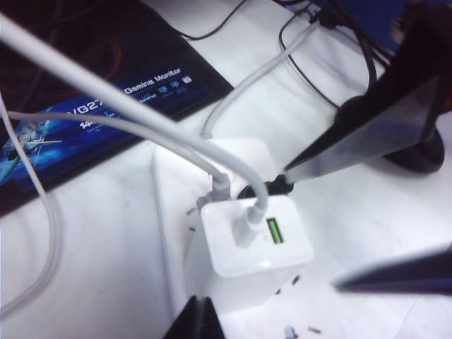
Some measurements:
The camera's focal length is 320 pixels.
Q: After going 9mm forward, am I still short of the white charger?
Options: No | Yes
A: Yes
Q: With respect to the gripper, is the white charger located on the left or on the right?
Options: left | right
A: right
